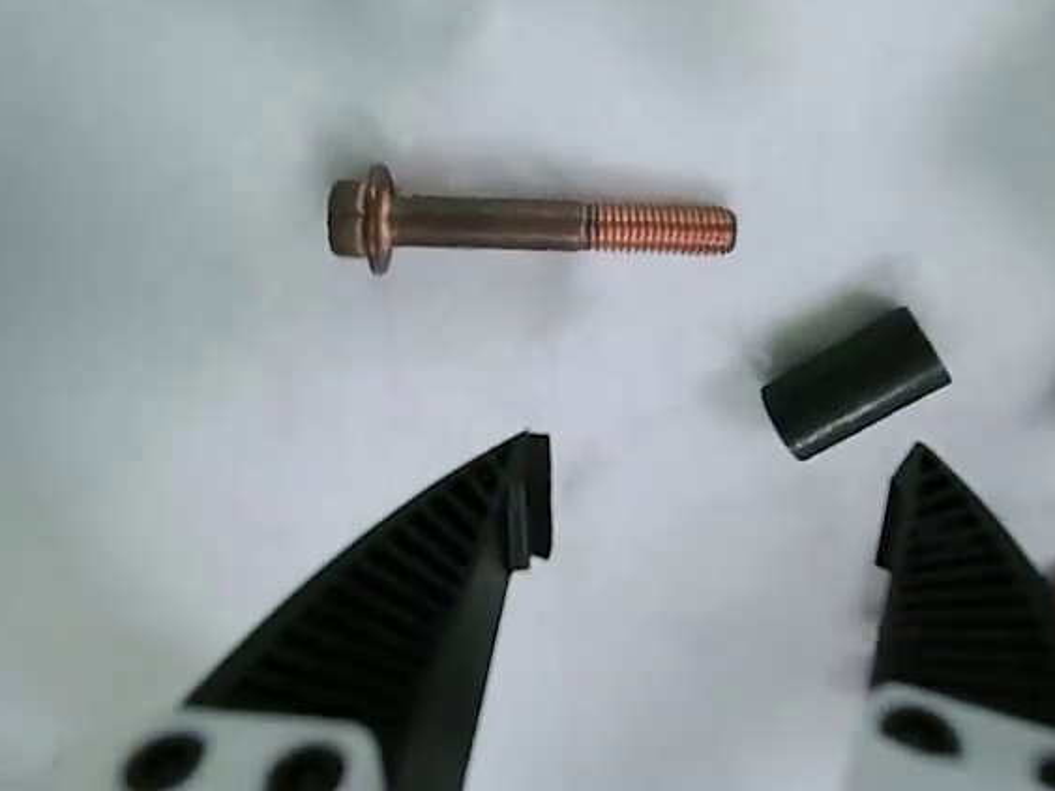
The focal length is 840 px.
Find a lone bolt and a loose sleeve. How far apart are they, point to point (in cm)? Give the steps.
Lone bolt: at (533, 227), depth ≈ 15.5 cm
Loose sleeve: at (855, 383), depth ≈ 16.5 cm
Difference across the image ≈ 6.8 cm
Depth difference = 16.5 − 15.5 = 1.0 cm
Total distance = √(difference across the image² + depth difference²) = √(6.8² + 1.0²) = 6.9 cm
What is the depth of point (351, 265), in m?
0.172
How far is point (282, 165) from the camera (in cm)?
16.2
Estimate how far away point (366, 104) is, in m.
0.156
